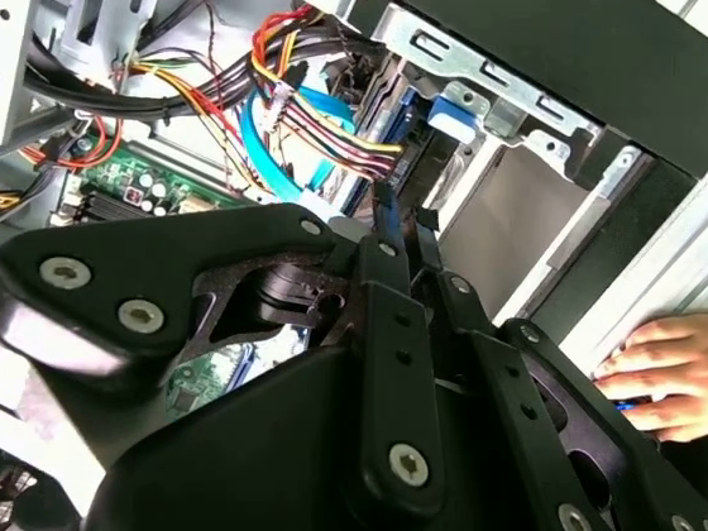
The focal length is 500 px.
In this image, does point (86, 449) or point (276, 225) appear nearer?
point (86, 449)

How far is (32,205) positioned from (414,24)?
1.053 feet

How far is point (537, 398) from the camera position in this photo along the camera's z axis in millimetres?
89

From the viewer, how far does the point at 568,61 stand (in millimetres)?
153

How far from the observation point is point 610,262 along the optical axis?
185 mm

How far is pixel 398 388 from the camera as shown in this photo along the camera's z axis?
0.076 metres

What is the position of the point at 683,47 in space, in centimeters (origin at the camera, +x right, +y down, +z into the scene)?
(10.3, -6.8, 15.1)

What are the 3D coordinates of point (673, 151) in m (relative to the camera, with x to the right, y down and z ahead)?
(0.109, -0.039, 0.166)

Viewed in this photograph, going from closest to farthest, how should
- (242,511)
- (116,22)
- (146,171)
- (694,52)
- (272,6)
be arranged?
(242,511) < (694,52) < (116,22) < (272,6) < (146,171)

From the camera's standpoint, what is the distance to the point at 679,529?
79 millimetres

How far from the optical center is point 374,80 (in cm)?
27.0

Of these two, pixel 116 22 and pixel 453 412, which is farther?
pixel 116 22

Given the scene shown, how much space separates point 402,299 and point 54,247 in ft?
0.196

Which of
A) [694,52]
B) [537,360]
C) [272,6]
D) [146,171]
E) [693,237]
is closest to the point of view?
[537,360]

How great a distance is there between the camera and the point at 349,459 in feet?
0.218

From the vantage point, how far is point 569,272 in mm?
188

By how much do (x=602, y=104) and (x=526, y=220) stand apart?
0.105 m

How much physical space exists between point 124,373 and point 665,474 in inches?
3.65

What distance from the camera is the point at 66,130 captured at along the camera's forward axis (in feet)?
1.007

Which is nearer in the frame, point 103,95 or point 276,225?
point 276,225

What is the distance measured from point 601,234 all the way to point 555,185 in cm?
6.9

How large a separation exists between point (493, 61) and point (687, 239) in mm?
311

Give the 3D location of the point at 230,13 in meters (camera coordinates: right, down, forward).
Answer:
(-0.075, -0.153, 0.300)
